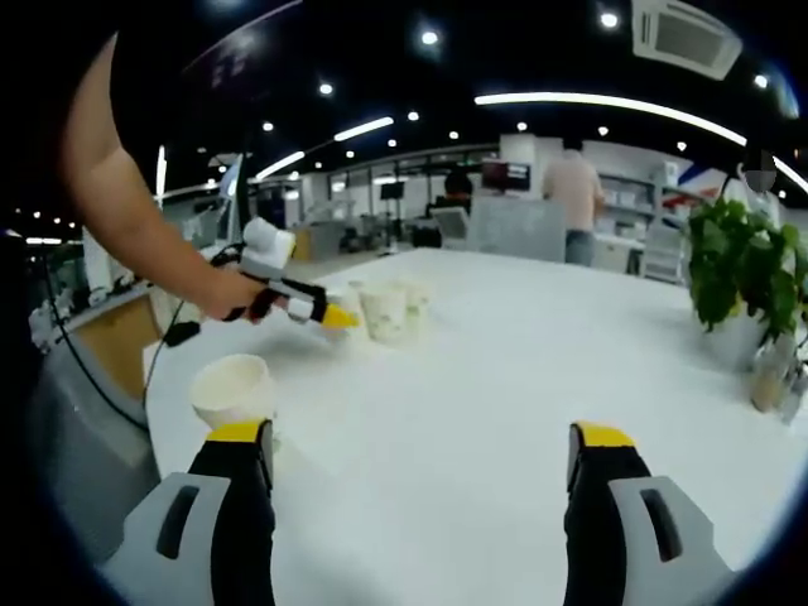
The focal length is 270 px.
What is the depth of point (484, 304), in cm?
55.4
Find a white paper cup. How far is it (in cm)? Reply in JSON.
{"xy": [383, 302], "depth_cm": 39.3}
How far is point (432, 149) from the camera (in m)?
5.442
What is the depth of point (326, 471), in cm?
19.1
